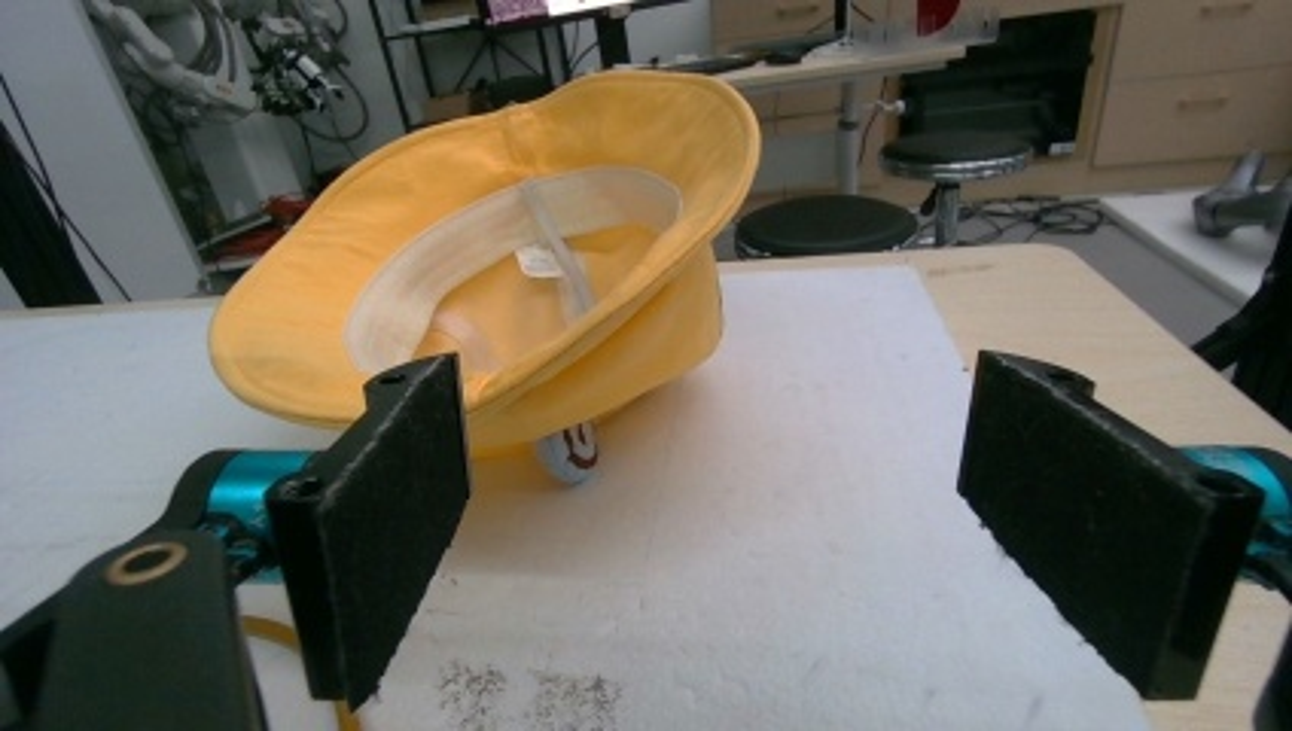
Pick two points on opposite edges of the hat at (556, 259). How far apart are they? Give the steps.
Real span ≈ 16.7 cm
Endpoints: (219, 370), (743, 198)
Span in pixels = √((743 − 219)² + (370 − 198)²) = 552 px
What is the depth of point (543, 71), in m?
3.010
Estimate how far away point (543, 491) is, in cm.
25.0
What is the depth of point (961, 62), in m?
2.363
